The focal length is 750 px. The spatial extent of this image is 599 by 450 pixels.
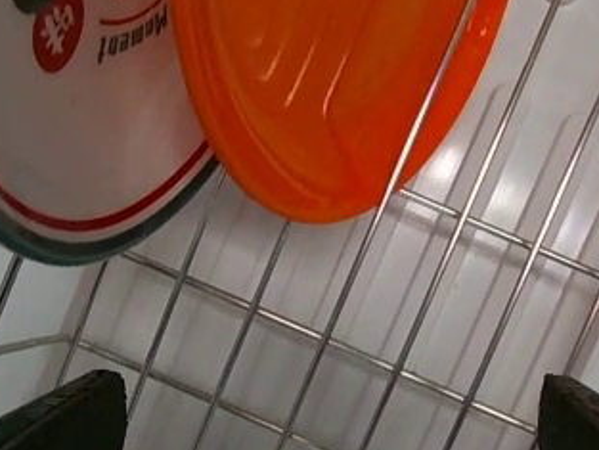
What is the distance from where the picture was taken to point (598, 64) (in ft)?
0.93

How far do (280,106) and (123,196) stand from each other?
1.81 inches

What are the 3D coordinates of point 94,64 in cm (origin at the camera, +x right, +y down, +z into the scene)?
(-4.7, -3.7, 18.2)

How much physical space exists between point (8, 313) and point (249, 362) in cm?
9.6

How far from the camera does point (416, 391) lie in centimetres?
28.1

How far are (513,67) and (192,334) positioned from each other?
0.16 metres

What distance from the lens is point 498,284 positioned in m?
0.28

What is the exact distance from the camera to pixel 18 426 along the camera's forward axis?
0.364 feet

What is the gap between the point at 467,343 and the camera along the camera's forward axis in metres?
0.28

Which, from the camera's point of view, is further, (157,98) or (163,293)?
(163,293)

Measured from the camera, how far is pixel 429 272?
0.28 m

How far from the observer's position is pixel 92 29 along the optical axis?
0.580ft

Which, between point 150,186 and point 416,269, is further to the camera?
point 416,269

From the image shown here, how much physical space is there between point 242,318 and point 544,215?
12.1cm

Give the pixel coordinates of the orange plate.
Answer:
(330, 10)

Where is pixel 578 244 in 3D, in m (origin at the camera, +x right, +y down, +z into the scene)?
(0.107, 0.007, 0.282)

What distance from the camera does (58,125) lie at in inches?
6.61

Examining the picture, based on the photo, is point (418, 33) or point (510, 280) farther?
point (510, 280)
